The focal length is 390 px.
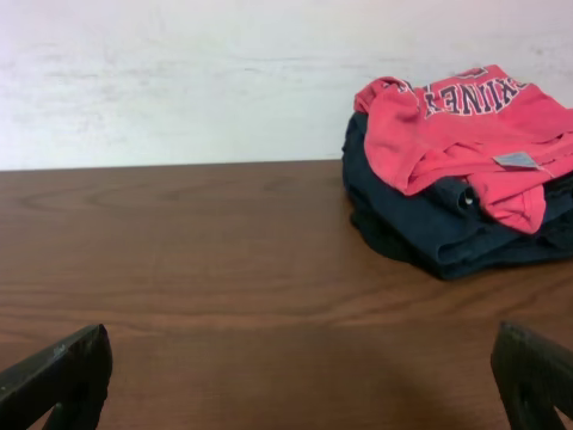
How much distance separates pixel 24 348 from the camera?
0.31 m

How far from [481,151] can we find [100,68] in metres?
0.50

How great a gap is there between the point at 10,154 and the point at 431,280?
0.63 m

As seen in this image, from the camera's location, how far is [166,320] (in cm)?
33.5

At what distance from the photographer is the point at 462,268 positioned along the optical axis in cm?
35.0

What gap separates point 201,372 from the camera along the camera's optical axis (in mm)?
289

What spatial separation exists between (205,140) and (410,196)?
13.84 inches

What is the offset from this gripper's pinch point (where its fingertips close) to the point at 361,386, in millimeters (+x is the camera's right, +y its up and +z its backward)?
(51, -88, -180)

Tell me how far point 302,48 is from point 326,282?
13.37 inches

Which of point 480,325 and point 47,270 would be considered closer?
point 480,325

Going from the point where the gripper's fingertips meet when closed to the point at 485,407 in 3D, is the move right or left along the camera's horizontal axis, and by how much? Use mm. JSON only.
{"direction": "right", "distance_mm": 132}

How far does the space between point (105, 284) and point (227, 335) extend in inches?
5.61

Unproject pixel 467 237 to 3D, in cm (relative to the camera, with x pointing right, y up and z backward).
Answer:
(15.7, -1.9, -33.1)

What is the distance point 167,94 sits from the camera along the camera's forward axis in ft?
1.85

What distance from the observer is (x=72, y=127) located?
58.6 centimetres

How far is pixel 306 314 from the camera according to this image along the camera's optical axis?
336 mm

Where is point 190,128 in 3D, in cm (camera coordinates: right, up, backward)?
(-14.5, 13.1, -59.1)

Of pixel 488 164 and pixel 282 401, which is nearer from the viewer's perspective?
pixel 282 401

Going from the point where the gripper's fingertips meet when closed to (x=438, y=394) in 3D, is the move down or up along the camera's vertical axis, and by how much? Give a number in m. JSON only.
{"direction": "down", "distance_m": 0.091}

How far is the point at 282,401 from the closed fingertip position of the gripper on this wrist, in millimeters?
196

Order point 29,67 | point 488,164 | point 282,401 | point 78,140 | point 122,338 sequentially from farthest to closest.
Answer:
point 78,140 > point 29,67 > point 488,164 > point 122,338 > point 282,401

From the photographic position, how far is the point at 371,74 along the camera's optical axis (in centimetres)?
55.7

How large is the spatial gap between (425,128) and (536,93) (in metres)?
0.16

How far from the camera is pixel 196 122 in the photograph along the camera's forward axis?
587 mm

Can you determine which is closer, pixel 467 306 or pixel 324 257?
pixel 467 306

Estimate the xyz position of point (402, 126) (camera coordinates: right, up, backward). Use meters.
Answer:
(0.121, 0.092, -0.398)

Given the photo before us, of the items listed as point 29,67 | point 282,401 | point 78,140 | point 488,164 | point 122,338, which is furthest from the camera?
point 78,140
